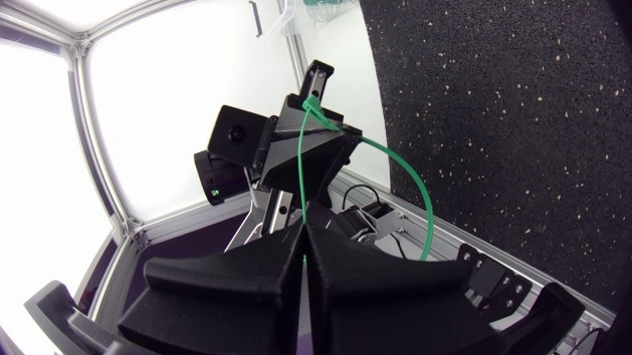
| the surface at (172,29) → the surface at (222,221) length (centimeters) | 68.0 |
| viewer distance to the surface at (372,122) (centimeters) | 51.1 |
| camera range to the surface at (293,100) (centimeters) | 17.1 |
